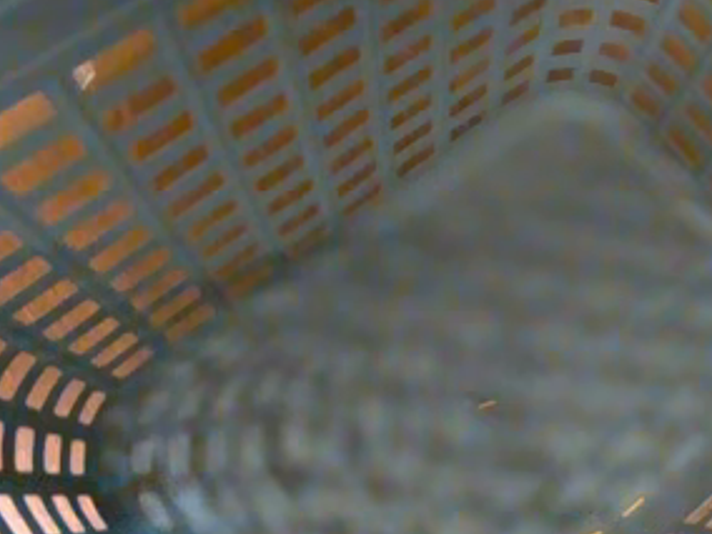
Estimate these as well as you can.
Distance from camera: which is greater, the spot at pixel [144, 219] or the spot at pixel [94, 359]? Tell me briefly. The spot at pixel [94, 359] is further.
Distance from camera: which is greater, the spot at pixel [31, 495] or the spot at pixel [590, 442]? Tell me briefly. The spot at pixel [590, 442] is further.
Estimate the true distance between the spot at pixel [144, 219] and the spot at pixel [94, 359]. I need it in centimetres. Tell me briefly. I'd say 9.1 centimeters.
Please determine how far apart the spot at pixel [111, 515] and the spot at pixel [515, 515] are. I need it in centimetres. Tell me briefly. I'd say 20.1 centimeters.
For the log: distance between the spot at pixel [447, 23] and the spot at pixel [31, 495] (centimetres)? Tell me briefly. 26.8 centimeters
